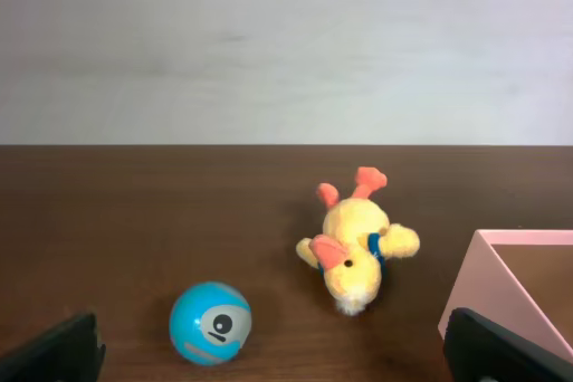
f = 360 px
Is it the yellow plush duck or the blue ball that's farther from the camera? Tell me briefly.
It would be the yellow plush duck.
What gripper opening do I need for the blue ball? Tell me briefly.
Just about 5.5 centimetres.
